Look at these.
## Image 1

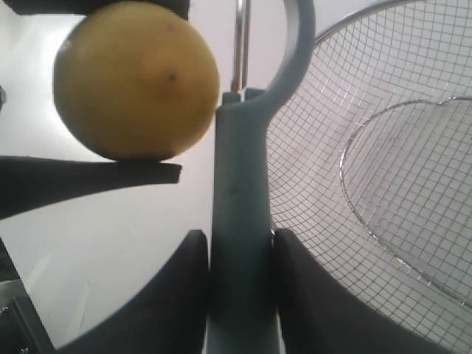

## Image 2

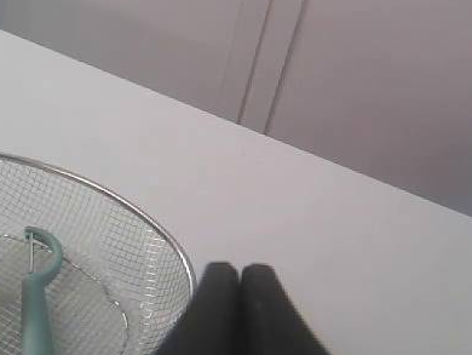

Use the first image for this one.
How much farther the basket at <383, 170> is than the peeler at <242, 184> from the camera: 0.164 metres.
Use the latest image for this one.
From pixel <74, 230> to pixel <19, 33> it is 0.982 metres.
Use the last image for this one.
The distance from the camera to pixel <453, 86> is 1.149 metres.
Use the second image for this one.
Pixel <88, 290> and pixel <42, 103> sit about 0.331 metres from each other.
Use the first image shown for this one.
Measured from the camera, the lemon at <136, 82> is 0.112 metres away.
